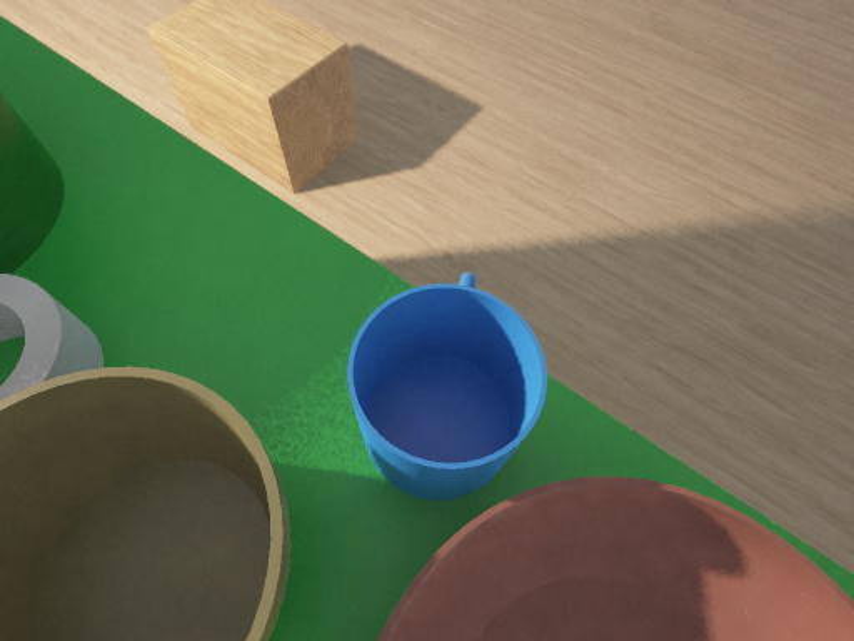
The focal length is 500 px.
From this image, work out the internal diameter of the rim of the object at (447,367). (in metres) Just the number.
0.09

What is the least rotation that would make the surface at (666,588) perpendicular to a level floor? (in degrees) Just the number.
58

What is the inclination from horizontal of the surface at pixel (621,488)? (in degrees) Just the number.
79

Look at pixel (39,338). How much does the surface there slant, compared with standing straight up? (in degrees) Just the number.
90

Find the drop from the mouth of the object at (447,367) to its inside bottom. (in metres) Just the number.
0.08

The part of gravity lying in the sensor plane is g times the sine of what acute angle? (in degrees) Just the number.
29

